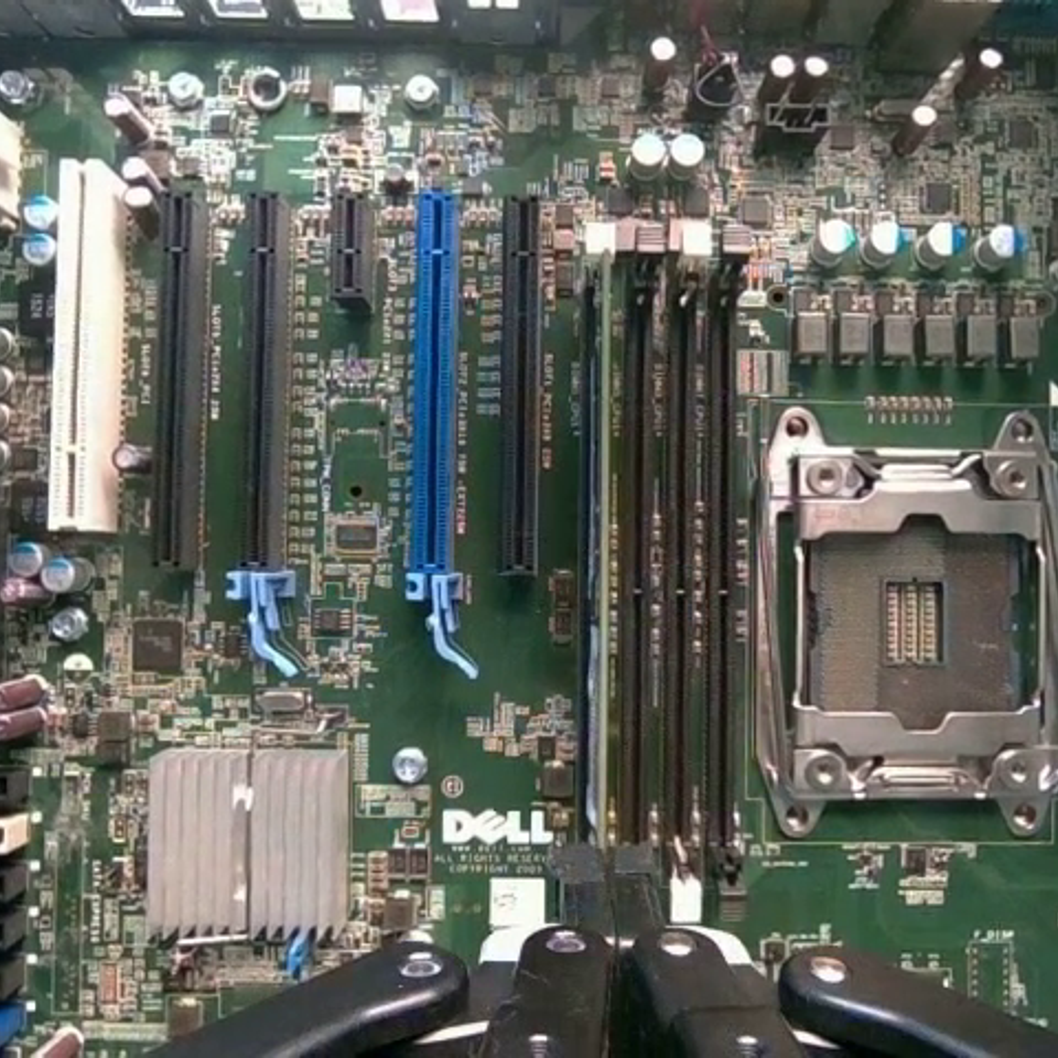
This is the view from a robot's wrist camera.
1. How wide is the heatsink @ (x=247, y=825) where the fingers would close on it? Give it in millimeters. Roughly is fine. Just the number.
45
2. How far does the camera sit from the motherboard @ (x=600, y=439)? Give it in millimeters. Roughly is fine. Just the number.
207
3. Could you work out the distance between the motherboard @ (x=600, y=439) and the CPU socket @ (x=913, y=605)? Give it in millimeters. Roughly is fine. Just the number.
86
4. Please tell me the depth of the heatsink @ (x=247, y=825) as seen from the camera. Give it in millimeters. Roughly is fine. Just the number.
201
